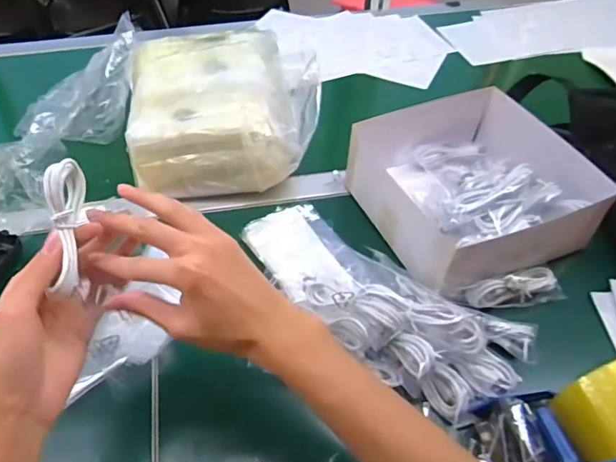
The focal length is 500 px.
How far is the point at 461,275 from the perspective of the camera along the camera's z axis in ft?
1.70

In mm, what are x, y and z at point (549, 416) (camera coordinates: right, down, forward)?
(185, 143, 407)

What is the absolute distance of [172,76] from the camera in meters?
0.59

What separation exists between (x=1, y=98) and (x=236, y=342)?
2123 mm

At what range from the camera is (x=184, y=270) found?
0.34 metres

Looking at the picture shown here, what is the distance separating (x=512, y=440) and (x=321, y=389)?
0.559ft

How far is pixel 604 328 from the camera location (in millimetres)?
537

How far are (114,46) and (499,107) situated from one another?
50.8 centimetres

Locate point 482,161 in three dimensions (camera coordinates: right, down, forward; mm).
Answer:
(219, -89, 658)

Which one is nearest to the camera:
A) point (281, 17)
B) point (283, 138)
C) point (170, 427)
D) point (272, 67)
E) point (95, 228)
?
point (95, 228)

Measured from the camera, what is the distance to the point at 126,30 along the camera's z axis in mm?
668

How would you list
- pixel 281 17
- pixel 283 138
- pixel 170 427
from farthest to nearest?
1. pixel 281 17
2. pixel 283 138
3. pixel 170 427

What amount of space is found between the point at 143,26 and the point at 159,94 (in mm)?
990

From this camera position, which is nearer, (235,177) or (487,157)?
(235,177)

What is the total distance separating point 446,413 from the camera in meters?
0.46

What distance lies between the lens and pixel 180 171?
591 mm

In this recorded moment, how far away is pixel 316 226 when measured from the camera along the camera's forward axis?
0.61m

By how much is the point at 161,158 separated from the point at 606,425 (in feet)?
1.60

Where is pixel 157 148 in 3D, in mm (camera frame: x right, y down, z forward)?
(-174, -96, 561)

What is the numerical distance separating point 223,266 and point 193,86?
12.51 inches

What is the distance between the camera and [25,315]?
31.0 cm

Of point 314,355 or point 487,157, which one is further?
point 487,157

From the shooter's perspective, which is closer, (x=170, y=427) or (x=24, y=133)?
(x=170, y=427)
